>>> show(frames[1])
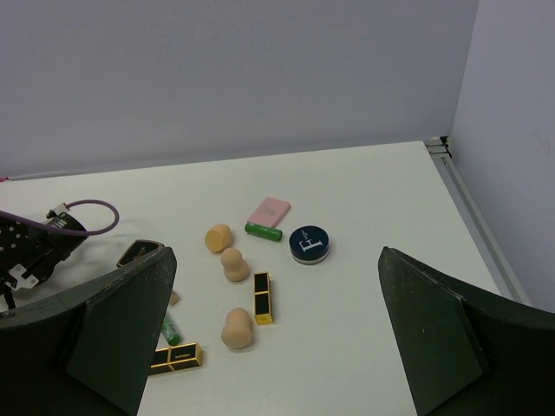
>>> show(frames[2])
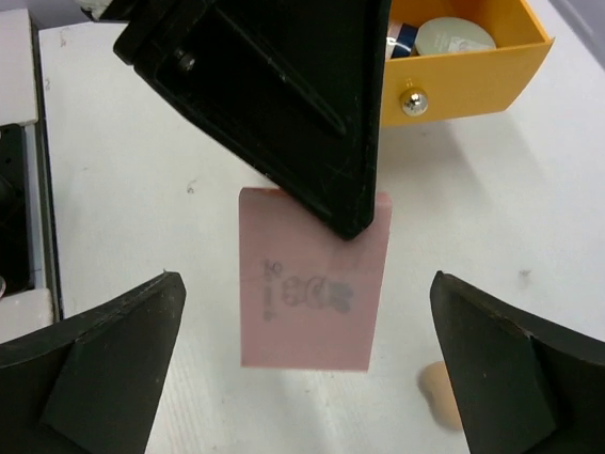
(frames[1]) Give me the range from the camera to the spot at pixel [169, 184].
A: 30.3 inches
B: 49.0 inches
A
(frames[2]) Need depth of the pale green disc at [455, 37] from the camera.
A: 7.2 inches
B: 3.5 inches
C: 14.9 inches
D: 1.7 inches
C
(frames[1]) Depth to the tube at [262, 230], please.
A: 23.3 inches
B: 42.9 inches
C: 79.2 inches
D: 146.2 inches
A
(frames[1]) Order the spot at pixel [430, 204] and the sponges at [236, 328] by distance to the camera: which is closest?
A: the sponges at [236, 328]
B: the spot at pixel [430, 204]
A
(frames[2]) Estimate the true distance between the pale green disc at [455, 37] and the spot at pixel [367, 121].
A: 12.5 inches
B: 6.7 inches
A
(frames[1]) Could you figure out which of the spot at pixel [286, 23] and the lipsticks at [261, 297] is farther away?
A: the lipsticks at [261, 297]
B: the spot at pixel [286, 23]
B
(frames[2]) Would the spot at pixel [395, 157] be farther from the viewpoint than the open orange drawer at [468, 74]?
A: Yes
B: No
A
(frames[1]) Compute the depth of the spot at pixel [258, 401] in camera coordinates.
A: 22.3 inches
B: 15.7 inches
B
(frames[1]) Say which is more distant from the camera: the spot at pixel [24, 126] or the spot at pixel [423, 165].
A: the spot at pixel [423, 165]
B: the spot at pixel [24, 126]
B
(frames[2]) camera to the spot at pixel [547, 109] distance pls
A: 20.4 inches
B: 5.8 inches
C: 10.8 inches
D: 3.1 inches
A
